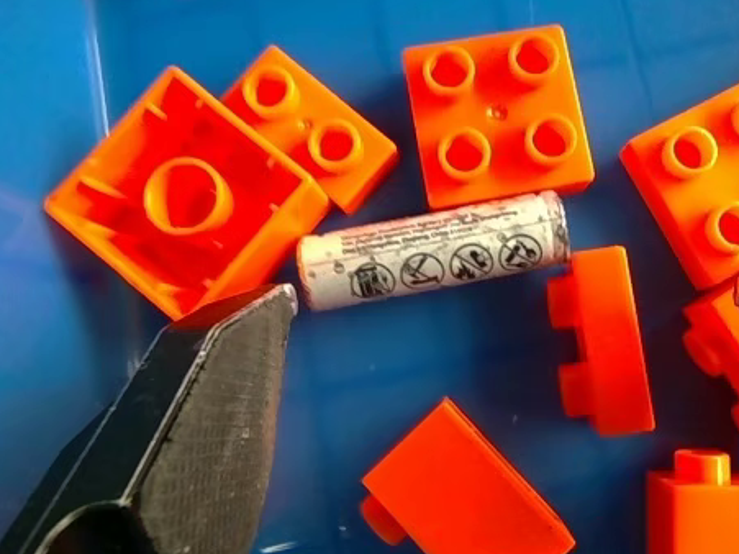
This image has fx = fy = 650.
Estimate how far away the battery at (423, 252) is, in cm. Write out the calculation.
Real span ≈ 4.6 cm
Opposite edges: (301, 276), (565, 226)
Span in pixels = sqrt((565 - 301)^2 + (276 - 226)^2) = 269 px
Depth = focal length * real span / span in pixels = 650 * 4.6 / 269 = 11.1 cm
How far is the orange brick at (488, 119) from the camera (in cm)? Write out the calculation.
Real span ≈ 2.9 cm
Opposite edges: (417, 132), (578, 104)
Span in pixels = sqrt((578 - 417)^2 + (132 - 104)^2) = 163 px
Depth = focal length * real span / span in pixels = 650 * 2.9 / 163 = 11.6 cm
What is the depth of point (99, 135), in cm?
12.1
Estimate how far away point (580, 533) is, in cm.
11.3
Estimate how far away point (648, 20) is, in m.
0.131
